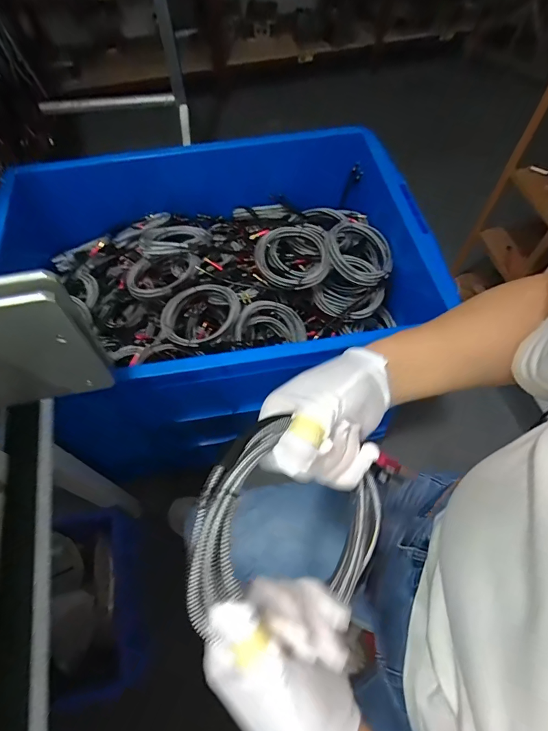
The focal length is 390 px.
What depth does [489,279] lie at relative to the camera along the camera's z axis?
1368 mm

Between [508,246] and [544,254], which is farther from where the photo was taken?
[508,246]

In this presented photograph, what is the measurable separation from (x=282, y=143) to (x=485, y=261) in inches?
30.44

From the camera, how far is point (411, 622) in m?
0.333

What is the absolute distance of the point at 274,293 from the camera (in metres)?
0.792

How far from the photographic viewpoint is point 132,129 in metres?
1.554

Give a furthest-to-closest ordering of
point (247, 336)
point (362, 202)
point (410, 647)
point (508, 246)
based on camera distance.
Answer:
1. point (508, 246)
2. point (362, 202)
3. point (247, 336)
4. point (410, 647)

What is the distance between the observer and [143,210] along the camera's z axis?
3.407ft

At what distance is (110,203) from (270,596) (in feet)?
3.335

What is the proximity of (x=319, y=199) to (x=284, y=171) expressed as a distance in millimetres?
117

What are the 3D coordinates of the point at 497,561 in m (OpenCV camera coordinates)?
(0.117, 0.103, 0.203)

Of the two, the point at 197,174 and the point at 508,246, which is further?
the point at 508,246

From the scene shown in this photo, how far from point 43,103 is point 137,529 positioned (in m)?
1.512

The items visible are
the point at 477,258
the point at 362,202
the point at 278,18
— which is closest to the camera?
the point at 362,202

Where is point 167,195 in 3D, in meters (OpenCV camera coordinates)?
(-0.270, -0.425, 1.016)

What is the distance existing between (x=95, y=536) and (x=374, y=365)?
797 mm

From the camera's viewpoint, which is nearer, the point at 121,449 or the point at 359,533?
the point at 359,533

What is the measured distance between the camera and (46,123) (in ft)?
4.906

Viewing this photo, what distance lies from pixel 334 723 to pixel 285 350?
46.0cm

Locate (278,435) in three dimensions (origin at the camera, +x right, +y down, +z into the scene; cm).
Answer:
(0.3, 4.6, 25.4)

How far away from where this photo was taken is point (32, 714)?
0.261m

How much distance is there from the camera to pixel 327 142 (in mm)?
907

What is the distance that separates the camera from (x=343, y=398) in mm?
261
